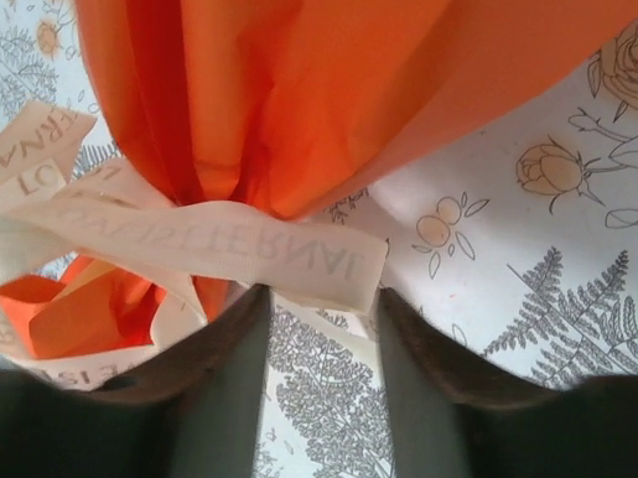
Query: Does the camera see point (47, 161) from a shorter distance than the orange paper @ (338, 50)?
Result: no
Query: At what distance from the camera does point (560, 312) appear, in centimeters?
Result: The estimated depth of point (560, 312) from the camera is 15.8 cm.
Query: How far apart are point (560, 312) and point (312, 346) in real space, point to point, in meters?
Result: Measured point to point, point (560, 312) and point (312, 346) are 0.110 m apart.
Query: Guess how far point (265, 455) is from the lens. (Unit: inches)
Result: The depth of point (265, 455) is 10.5 in.
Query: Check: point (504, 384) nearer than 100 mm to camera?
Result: yes
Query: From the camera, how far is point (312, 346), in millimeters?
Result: The camera sees point (312, 346) at a depth of 226 mm.
